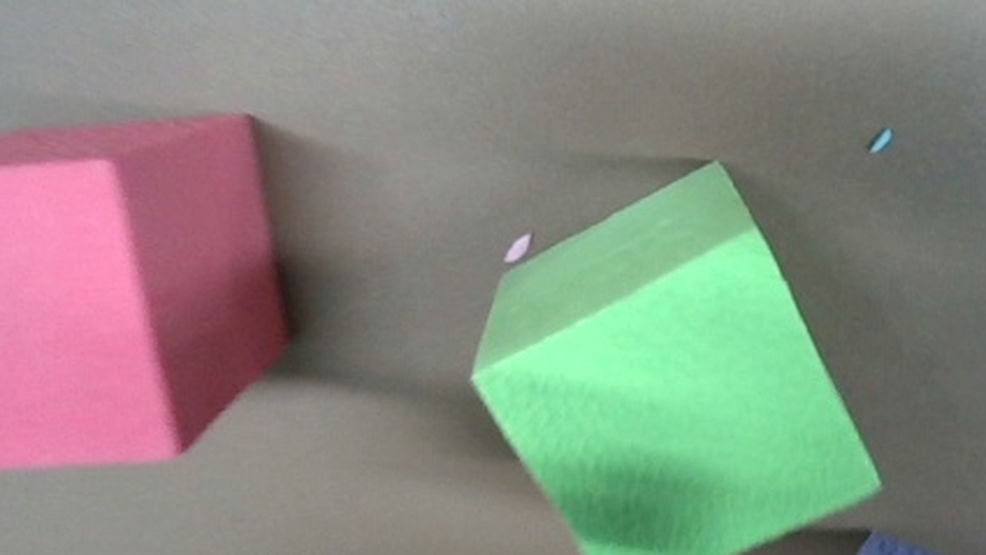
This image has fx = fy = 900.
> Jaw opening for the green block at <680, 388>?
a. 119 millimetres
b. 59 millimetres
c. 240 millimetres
b
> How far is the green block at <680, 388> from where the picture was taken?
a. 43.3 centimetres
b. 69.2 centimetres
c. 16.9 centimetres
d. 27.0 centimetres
c
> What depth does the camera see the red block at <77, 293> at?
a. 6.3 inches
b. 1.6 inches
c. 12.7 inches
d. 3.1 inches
a
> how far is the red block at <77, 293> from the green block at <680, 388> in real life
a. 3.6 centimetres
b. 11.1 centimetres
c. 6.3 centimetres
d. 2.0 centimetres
b
